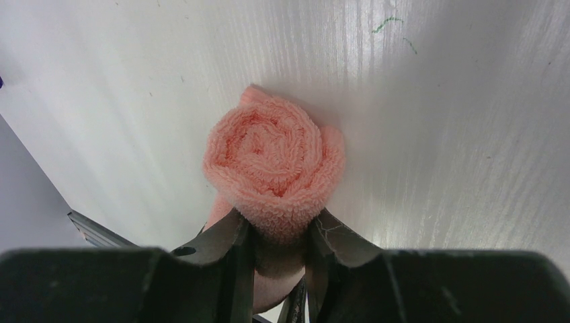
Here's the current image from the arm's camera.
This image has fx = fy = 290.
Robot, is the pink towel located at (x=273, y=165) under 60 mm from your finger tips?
Yep

